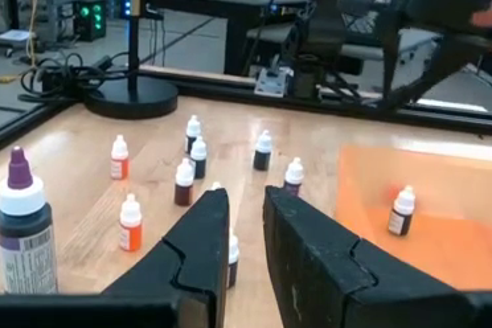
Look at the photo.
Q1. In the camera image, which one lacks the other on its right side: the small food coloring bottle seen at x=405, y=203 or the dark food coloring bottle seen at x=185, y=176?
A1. The small food coloring bottle

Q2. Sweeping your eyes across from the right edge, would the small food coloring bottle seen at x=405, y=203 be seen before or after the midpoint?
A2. Before

